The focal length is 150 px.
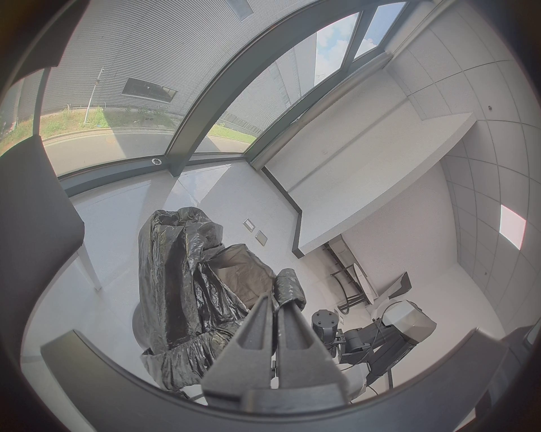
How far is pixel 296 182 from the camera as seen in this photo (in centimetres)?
257.5

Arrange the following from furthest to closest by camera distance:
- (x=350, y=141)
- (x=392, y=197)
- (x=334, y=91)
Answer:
(x=350, y=141)
(x=334, y=91)
(x=392, y=197)

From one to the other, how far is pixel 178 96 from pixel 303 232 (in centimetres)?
185.3

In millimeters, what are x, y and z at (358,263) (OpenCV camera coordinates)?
(1829, 991, 2671)

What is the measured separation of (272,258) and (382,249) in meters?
2.52

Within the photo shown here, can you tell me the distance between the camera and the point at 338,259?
9.044 feet

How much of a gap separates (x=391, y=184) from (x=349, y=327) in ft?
6.67

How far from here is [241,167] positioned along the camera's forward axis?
6.628 feet

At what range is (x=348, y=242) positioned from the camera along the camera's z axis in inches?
102.04

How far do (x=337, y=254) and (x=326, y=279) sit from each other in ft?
2.71

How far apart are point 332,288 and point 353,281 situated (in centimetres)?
126.4

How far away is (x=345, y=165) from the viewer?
7.198ft

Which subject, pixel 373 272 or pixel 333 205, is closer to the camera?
pixel 333 205

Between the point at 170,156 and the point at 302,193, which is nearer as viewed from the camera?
the point at 170,156

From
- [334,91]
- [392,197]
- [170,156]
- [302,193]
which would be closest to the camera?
[170,156]

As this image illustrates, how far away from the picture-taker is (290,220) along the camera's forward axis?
2.26 meters

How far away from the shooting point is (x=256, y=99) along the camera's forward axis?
1124mm

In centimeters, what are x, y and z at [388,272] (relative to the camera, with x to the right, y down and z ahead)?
(265.4, 126.1, 259.3)

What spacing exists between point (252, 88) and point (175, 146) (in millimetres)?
758

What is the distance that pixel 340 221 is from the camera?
1.41m

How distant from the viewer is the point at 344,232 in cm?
253.4

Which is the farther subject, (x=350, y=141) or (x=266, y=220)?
(x=350, y=141)

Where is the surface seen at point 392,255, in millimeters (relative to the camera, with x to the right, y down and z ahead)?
(2530, 822, 2434)
